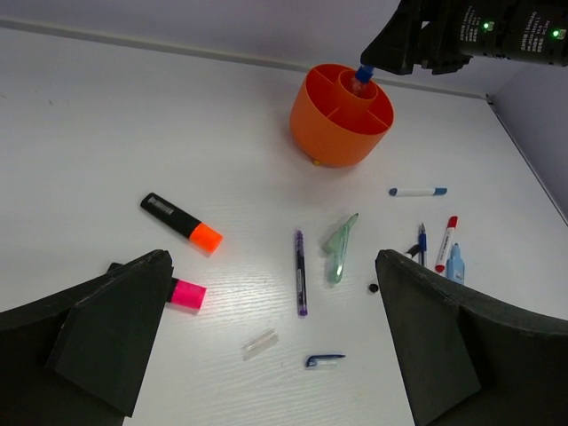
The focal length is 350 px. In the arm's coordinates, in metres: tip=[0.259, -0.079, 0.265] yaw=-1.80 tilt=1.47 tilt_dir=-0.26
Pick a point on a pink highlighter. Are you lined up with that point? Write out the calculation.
Pink highlighter: pixel (188, 295)
Going straight down, the gripper lands at: (201, 363)
Gap right in the picture ~ -0.023 m
Gap up in the picture ~ 0.064 m
Picture right, in the arm's axes = (cos(yaw), sin(yaw)) = (cos(-1.80), sin(-1.80)) = (-0.227, -0.974)
Picture up, in the arm's axes = (-sin(yaw), cos(yaw)) = (0.974, -0.227)
Move = gap right * picture right + gap up * picture up = -0.023 * (-0.227, -0.974) + 0.064 * (0.974, -0.227) = (0.068, 0.008) m
New position = tip + move = (0.259, -0.079) + (0.068, 0.008) = (0.327, -0.071) m
Distance to move = sqrt(0.068**2 + 0.008**2) = 0.068 m
Lined up (within 0.02 m)? 0.068 >= 0.02, so no
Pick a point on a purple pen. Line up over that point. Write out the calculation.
Purple pen: pixel (300, 265)
Going straight down, the gripper lands at: (201, 363)
Gap right in the picture ~ 0.109 m
Gap up in the picture ~ 0.123 m
Picture right, in the arm's axes = (cos(yaw), sin(yaw)) = (cos(-1.80), sin(-1.80)) = (-0.227, -0.974)
Picture up, in the arm's axes = (-sin(yaw), cos(yaw)) = (0.974, -0.227)
Move = gap right * picture right + gap up * picture up = 0.109 * (-0.227, -0.974) + 0.123 * (0.974, -0.227) = (0.095, -0.134) m
New position = tip + move = (0.259, -0.079) + (0.095, -0.134) = (0.354, -0.213) m
Distance to move = sqrt(0.095**2 + (-0.134)**2) = 0.164 m
Already lined up (within 0.02 m)? 0.164 >= 0.02, so no
